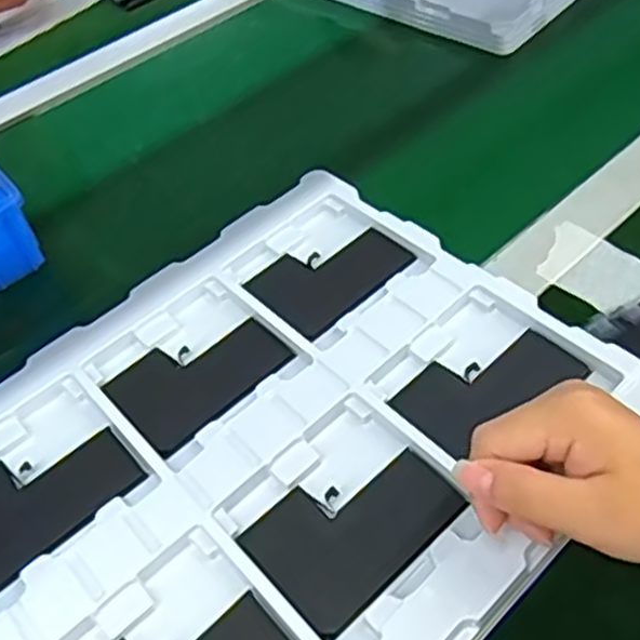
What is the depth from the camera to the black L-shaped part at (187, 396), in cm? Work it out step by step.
Edges: (132, 425), (260, 323)
Physical size across the line of sight: about 9.2 cm
Size in the image = sqrt((260 - 132)^2 + (425 - 323)^2) = 164 px
Focal length: about 790 px
Distance = focal length * physical size / size in the image = 790 * 9.2 / 164 = 44.3 cm
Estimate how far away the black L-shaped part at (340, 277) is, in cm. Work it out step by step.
Edges: (276, 315), (380, 232)
Physical size across the line of sight: about 8.2 cm
Size in the image = sqrt((380 - 276)^2 + (315 - 232)^2) = 133 px
Distance = focal length * physical size / size in the image = 790 * 8.2 / 133 = 48.7 cm
